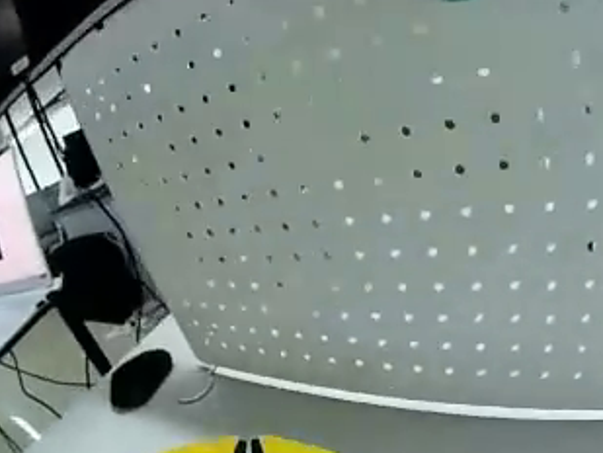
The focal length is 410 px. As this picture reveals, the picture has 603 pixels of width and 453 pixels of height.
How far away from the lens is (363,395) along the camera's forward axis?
1.169ft

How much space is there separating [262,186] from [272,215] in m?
0.02

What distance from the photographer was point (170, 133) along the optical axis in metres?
0.30

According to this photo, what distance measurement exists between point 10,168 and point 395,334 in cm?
61.0

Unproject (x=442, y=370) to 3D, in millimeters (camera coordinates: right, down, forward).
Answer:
(111, 108, 293)

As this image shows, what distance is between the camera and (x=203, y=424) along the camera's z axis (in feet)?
1.25

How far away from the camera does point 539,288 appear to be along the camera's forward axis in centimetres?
22.5

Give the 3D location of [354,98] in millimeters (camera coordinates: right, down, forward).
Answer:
(31, -73, 228)

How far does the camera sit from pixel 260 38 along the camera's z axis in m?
0.23

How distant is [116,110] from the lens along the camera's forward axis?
322 millimetres

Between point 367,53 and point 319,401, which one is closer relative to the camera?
point 367,53

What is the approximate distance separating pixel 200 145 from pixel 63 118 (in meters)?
5.36

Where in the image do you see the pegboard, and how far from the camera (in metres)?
(494, 155), 0.205 metres

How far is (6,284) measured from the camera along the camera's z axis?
61.3 centimetres

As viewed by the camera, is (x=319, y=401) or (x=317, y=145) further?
(x=319, y=401)

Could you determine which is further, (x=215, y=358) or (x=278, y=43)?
(x=215, y=358)

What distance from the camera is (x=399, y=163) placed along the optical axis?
234 millimetres

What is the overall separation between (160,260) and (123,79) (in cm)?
18.4
